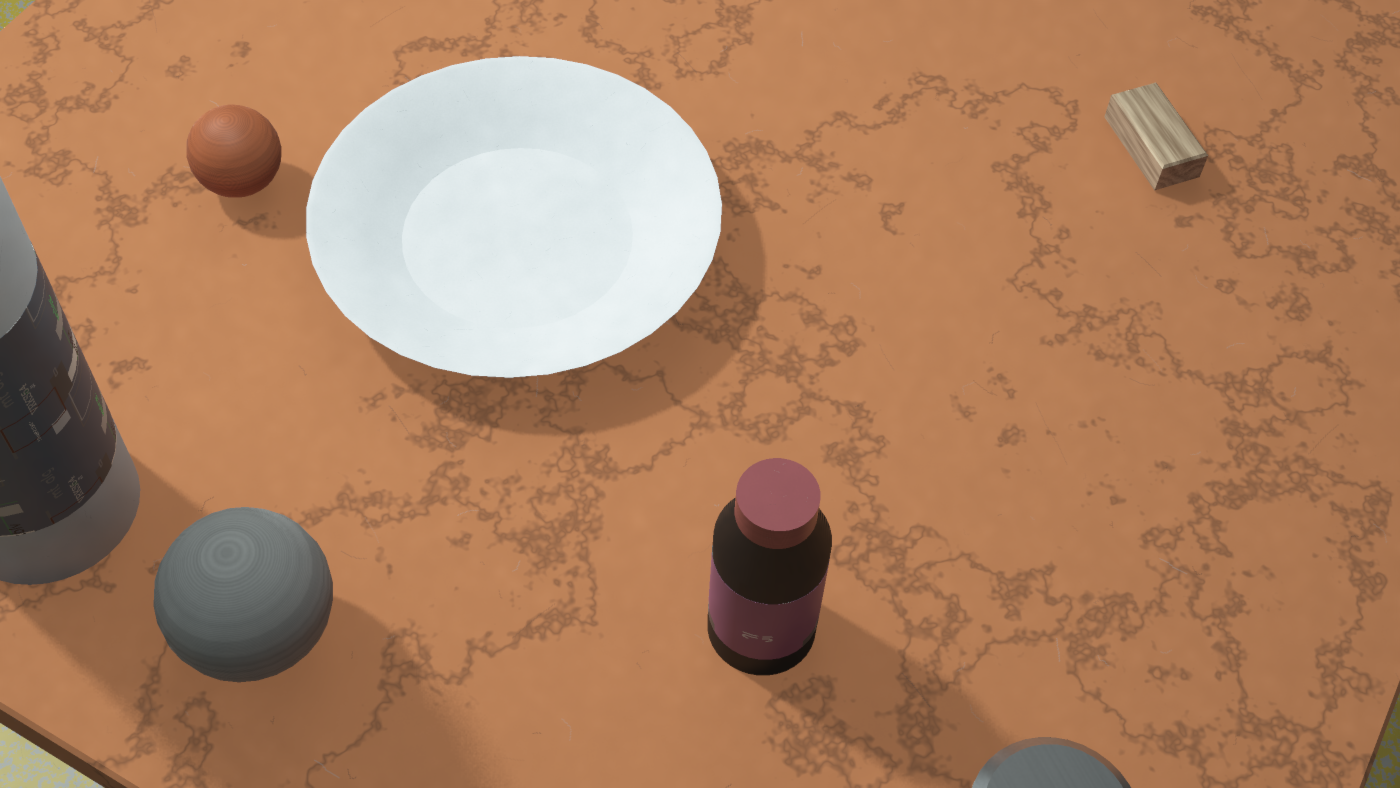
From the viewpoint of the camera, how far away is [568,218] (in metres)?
0.815

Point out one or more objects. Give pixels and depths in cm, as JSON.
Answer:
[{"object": "block", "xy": [1155, 136], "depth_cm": 83.5}, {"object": "ball", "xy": [243, 594], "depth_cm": 63.8}]

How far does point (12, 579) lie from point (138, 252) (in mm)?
172

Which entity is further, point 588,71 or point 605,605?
point 588,71

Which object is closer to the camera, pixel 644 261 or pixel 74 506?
pixel 74 506

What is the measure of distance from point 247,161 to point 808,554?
33.6 centimetres

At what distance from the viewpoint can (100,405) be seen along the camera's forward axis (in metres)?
0.678

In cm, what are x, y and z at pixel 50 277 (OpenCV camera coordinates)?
(-29.5, -5.3, 79.3)

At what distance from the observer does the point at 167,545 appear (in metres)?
0.718

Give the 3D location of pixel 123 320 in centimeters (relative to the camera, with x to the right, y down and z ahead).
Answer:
(-25.8, -3.3, 78.1)

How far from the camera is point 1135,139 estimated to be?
2.759ft

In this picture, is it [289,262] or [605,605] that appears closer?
[605,605]

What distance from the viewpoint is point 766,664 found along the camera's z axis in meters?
0.685

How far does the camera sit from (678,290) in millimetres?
771

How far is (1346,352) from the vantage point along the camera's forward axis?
789 mm

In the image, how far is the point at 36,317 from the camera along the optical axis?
60.7cm

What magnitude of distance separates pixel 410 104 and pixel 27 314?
0.889ft

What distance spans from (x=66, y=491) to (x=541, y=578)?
188 millimetres
